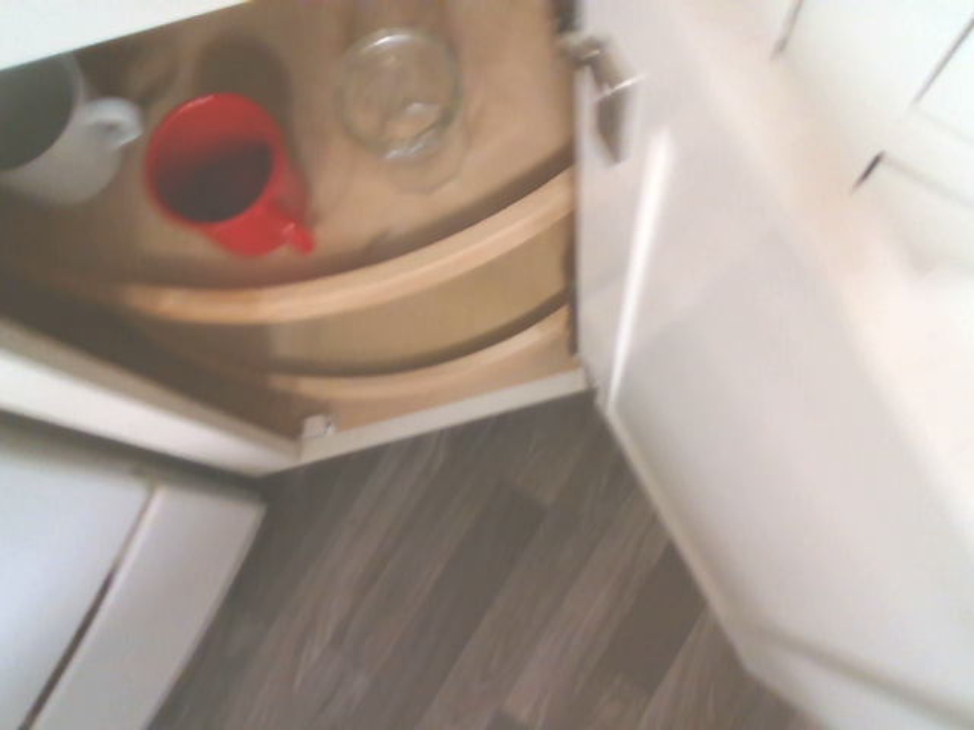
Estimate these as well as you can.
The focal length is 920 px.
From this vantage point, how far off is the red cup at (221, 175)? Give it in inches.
The depth is 26 inches.
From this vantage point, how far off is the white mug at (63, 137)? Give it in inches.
The depth is 23 inches.
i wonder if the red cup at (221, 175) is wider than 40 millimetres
yes
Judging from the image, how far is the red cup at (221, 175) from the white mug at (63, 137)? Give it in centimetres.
11 centimetres
